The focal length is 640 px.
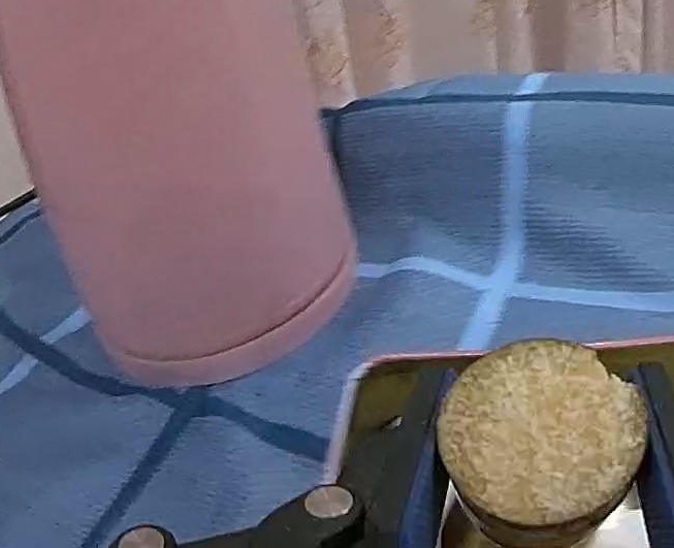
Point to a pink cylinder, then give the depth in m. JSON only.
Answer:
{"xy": [159, 87], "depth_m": 0.207}

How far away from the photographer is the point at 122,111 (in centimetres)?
20.8

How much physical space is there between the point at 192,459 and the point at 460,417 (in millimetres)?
159

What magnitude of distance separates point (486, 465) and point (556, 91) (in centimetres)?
24.9

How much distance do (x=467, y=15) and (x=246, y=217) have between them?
98.8 centimetres

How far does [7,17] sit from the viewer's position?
0.633ft

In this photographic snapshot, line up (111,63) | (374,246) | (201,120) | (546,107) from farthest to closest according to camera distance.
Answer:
(374,246)
(546,107)
(201,120)
(111,63)

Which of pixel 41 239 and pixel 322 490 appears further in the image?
pixel 41 239

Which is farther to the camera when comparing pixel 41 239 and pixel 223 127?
pixel 41 239

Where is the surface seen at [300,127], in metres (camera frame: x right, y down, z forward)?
(-0.016, -0.059, 0.258)

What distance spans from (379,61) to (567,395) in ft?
3.34

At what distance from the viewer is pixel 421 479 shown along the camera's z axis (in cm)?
8.9

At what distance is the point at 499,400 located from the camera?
0.324ft

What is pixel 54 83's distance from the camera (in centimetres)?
20.2

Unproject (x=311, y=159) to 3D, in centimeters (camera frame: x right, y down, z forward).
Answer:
(-1.2, -4.8, 26.7)

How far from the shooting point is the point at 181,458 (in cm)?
23.2

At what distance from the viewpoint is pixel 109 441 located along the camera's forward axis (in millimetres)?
245

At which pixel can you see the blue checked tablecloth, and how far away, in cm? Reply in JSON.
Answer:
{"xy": [634, 211], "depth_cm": 25.9}

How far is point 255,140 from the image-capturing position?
235 millimetres
